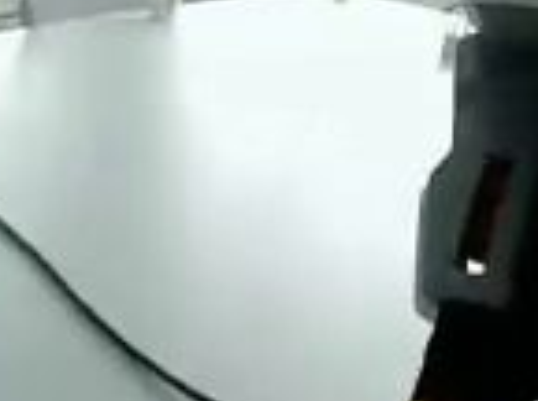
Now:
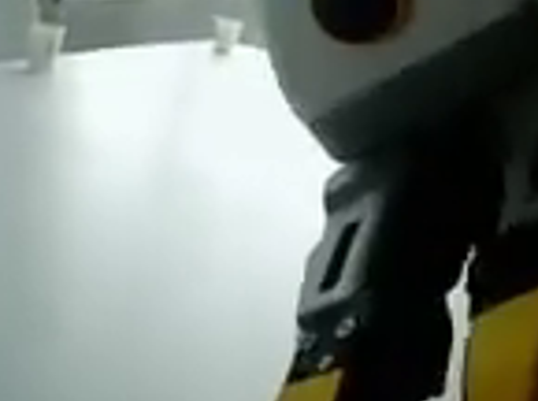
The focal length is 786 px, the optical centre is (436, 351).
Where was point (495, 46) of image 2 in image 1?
moved
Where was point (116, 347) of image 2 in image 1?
[253, 273]
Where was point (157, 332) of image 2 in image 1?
[293, 260]
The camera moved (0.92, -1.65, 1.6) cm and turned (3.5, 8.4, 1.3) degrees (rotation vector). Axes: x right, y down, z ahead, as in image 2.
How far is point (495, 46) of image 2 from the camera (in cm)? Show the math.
Match in image 1: it moved, so can't triangulate
Depth by eye ~ 19.2 cm
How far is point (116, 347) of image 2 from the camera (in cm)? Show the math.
Match in image 1: (253, 273)
Lens distortion: too large to triangulate
Depth by eye ~ 50.8 cm
